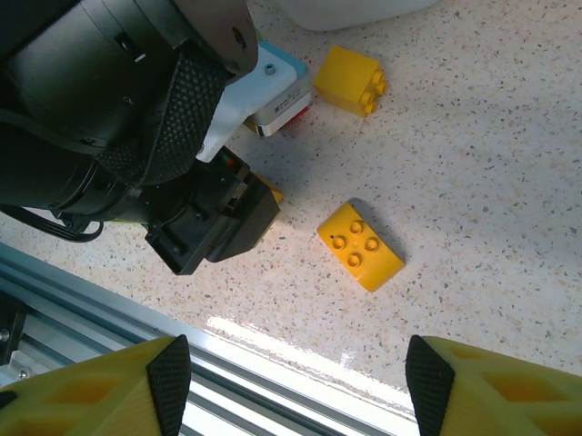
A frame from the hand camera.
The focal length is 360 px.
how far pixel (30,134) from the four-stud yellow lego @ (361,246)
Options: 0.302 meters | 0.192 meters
0.192 meters
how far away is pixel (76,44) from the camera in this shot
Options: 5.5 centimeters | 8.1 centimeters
8.1 centimeters
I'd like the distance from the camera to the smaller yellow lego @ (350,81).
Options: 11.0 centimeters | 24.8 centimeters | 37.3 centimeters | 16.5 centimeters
24.8 centimeters
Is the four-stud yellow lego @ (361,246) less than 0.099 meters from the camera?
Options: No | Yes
No
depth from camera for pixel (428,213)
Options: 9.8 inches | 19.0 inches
9.8 inches
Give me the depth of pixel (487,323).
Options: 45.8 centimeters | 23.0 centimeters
23.0 centimeters
